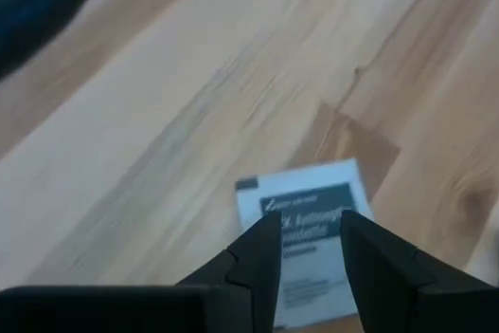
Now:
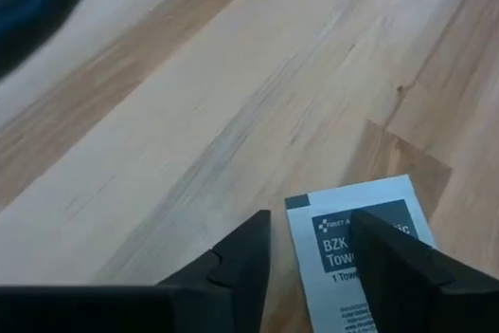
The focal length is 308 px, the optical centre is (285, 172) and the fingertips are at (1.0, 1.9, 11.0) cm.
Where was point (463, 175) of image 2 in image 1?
[409, 156]
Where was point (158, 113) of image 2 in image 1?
[121, 93]
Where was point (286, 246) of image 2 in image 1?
[232, 225]
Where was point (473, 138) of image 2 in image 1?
[423, 120]
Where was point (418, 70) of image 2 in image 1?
[376, 52]
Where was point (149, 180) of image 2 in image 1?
[110, 158]
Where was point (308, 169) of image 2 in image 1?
[260, 148]
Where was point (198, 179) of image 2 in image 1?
[156, 158]
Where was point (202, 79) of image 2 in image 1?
[165, 59]
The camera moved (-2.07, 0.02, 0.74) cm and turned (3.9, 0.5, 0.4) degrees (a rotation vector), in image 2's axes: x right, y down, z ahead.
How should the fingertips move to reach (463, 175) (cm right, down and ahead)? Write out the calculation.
Same point in image 1: (409, 156)
Lens distortion: small
Without the rotation = (409, 156) rotated by (-3.9, -0.5, -0.4) degrees = (406, 176)
Parallax in x = 406 - 463 = -57 px
Pixels from centre = 406 - 285 = 121 px
Depth = (focal length * move right - pixels from centre * move ahead) / parallax = (308 * (-2.07) - 121 * 0.74) / (-57) = (-637.56 - 89.54) / (-57) = -727.1 / (-57) = 12.8 cm
Right of the camera = (x - centre x) * depth / focal length = (463 - 285) * 12.8 / 308 = 7.4 cm
Down from the camera = (y - centre y) * depth / focal length = (175 - 172) * 12.8 / 308 = 0.1 cm
Offset = (right, down, depth) - fingertips = (7.4, 0.1, 12.8) - (1.0, 1.9, 11.0) = (6.4, -1.8, 1.8) cm
Between the fingers? no
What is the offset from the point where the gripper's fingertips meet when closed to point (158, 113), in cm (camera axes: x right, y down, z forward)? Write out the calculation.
Same point in image 1: (121, 93)
Lens distortion: small
Without the rotation = (121, 93) rotated by (-3.9, -0.5, -0.4) degrees = (120, 116)
Parallax in x = 120 - 158 = -38 px
Pixels from centre = 120 - 285 = -165 px
Depth = (focal length * move right - pixels from centre * move ahead) / parallax = (308 * (-2.07) - (-165) * 0.74) / (-38) = (-637.56 - (-122.1)) / (-38) = -515.46 / (-38) = 13.6 cm
Right of the camera = (x - centre x) * depth / focal length = (158 - 285) * 13.6 / 308 = -5.6 cm
Down from the camera = (y - centre y) * depth / focal length = (113 - 172) * 13.6 / 308 = -2.6 cm
Offset = (right, down, depth) - fingertips = (-5.6, -2.6, 13.6) - (1.0, 1.9, 11.0) = (-6.6, -4.5, 2.6) cm
Between the fingers? no
